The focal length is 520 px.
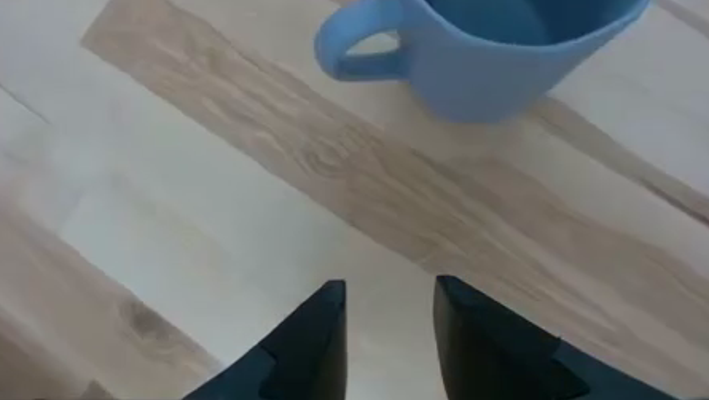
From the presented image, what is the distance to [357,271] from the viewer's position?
24.6 centimetres

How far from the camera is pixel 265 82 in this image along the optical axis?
26.4 centimetres

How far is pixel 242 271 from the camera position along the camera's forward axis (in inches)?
9.77

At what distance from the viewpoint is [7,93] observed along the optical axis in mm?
270

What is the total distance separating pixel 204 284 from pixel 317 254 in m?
0.057

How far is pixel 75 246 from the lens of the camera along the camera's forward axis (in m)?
0.254

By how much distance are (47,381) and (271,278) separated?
0.121m

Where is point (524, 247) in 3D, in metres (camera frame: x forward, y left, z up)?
(0.244, -0.080, -0.023)

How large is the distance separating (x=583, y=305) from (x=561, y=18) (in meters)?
0.133

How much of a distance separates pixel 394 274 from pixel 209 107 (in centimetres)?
12.6

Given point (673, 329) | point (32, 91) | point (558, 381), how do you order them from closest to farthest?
point (558, 381) < point (673, 329) < point (32, 91)

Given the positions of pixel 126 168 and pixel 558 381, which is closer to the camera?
pixel 558 381

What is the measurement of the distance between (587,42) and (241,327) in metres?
0.186

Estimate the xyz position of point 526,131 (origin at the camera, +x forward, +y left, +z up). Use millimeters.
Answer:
(254, -84, 33)

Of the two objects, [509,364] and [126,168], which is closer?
[509,364]

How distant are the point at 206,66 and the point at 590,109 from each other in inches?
7.63

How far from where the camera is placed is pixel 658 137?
25.1 cm

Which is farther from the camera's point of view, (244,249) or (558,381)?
(244,249)

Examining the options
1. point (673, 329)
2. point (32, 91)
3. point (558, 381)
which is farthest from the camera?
point (32, 91)

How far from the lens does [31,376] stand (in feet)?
0.800

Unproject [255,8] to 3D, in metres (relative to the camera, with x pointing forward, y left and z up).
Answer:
(0.271, 0.052, 0.101)

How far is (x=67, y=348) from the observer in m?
0.246

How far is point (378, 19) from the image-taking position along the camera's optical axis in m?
0.175
